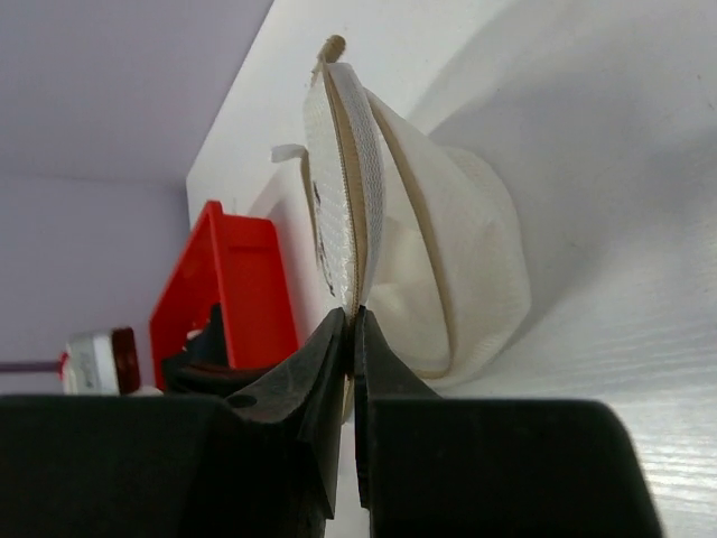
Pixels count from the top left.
Between the surface at (583, 321) and the surface at (22, 37), the one that lies farther from the camera is the surface at (22, 37).
Between the surface at (469, 295) and the surface at (428, 484), the one that lies farther from the camera is the surface at (469, 295).
From where the picture was taken, the surface at (644, 453) is about 20 centimetres away.
